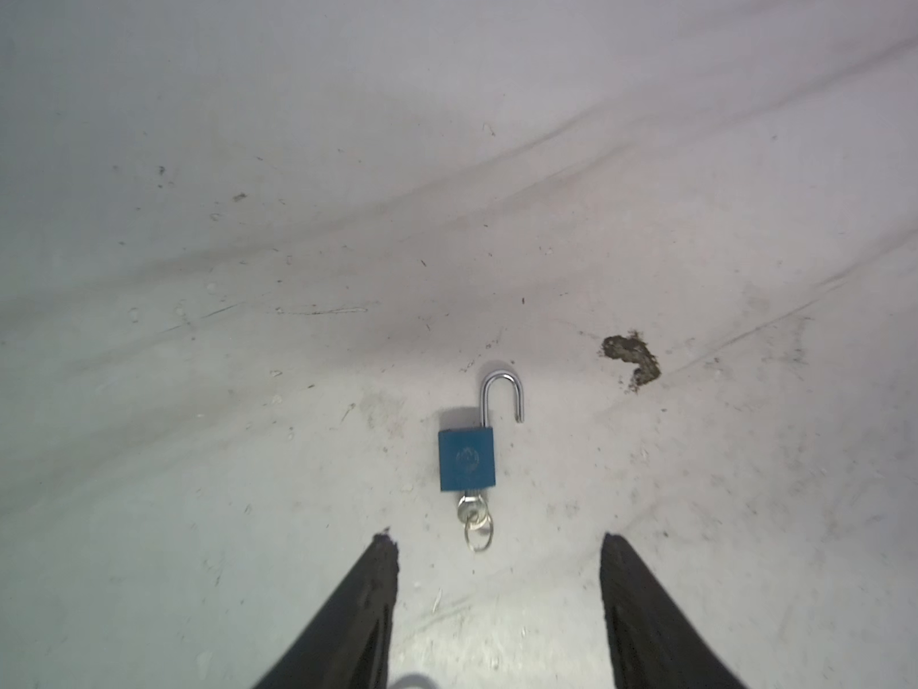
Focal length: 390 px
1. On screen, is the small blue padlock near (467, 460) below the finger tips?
no
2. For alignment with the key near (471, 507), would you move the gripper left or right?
left
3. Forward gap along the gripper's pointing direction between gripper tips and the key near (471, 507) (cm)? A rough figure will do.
7 cm
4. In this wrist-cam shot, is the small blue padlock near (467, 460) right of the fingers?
no
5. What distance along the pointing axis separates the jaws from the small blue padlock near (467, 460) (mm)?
69 mm
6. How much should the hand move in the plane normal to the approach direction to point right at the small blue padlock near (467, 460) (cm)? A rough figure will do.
1 cm left and 3 cm down
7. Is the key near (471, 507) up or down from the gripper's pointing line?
down
